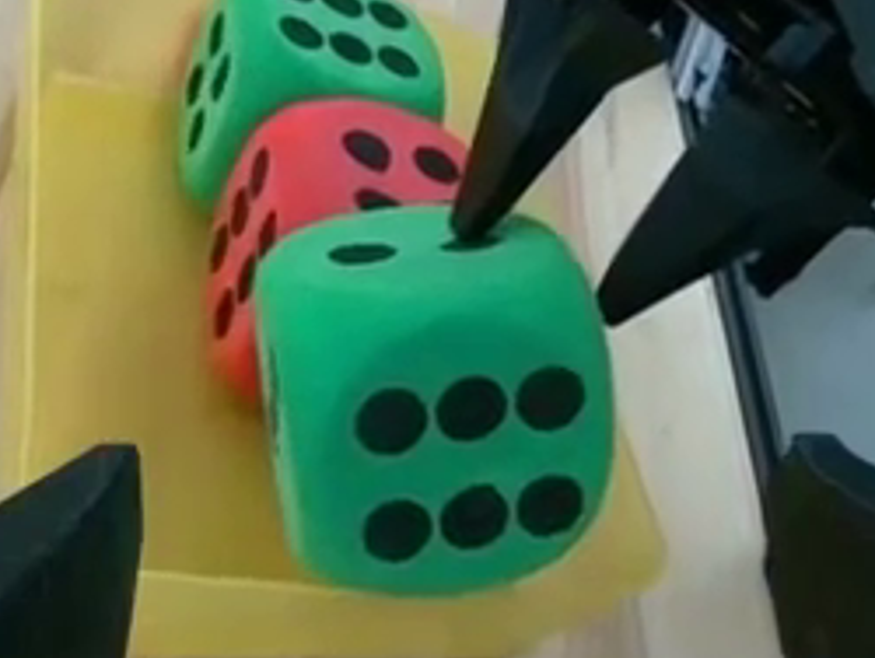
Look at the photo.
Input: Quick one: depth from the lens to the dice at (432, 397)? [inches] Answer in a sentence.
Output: The camera is separated from the dice at (432, 397) by 10.6 in.
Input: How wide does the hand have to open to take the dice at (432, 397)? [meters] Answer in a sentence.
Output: The true width of the dice at (432, 397) is 0.084 m.
